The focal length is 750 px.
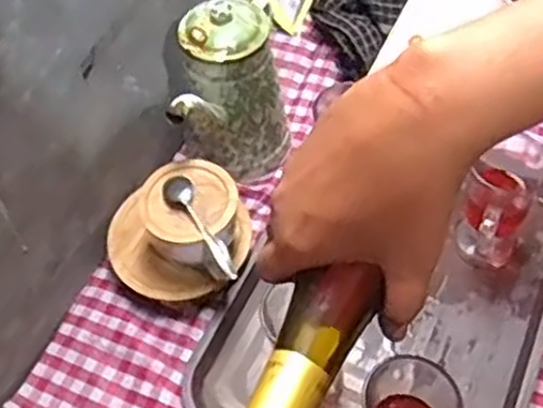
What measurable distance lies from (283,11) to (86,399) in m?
0.55

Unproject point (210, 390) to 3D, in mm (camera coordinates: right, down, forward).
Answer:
(-62, 183, 766)

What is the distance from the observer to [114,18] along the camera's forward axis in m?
0.72

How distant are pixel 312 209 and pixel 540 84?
0.11 metres

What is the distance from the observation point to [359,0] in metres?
0.95

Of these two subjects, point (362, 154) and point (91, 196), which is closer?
point (362, 154)

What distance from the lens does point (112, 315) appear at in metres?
0.82

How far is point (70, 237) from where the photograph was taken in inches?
31.01

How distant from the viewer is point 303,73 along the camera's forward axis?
98.8cm

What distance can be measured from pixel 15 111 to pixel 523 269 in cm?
54.1

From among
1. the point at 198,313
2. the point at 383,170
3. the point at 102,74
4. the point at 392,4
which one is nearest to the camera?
the point at 383,170

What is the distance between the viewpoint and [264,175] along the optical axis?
2.952 feet

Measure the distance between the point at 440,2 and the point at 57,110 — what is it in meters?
0.37

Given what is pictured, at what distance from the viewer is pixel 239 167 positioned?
34.98 inches

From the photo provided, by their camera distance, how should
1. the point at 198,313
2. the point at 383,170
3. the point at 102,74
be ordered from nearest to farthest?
the point at 383,170 < the point at 102,74 < the point at 198,313

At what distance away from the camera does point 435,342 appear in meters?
0.78

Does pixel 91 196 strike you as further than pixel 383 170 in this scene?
Yes

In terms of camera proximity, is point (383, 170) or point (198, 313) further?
point (198, 313)

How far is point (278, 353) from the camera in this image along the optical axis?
13.65 inches

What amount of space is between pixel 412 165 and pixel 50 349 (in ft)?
1.93

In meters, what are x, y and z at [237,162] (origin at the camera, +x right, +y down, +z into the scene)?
(-0.040, -0.050, 0.884)

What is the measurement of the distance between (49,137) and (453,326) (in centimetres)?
44.4

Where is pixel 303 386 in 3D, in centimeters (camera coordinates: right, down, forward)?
(1.3, 7.8, 33.7)
